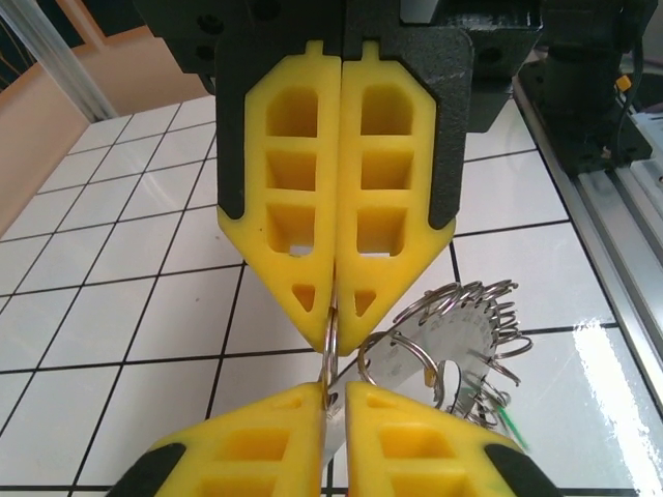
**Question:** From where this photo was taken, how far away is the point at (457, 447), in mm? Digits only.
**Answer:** 63

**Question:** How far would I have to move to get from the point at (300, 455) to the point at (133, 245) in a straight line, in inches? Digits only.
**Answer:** 18.8

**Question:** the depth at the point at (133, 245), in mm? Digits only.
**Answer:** 481

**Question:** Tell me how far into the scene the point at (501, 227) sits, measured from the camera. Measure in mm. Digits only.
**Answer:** 355

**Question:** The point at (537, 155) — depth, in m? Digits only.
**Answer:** 0.400

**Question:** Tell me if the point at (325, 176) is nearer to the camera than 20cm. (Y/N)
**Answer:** Y

